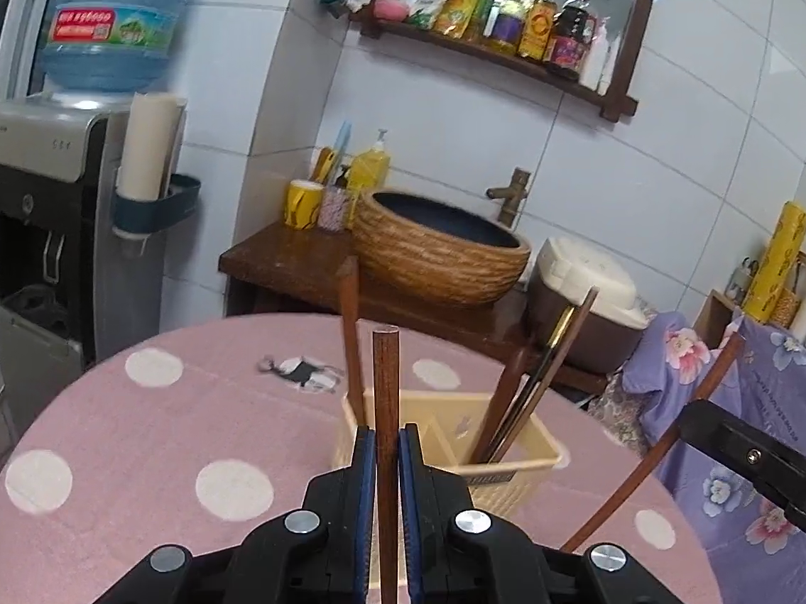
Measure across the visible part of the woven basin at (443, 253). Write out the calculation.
Actual span ≈ 34.1 cm
Opposite edges: (353, 223), (519, 278)
Span in pixels = √((519 - 353)² + (278 - 223)²) = 175 px
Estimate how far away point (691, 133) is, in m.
0.919
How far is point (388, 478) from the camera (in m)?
0.117
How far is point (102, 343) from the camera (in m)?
0.716
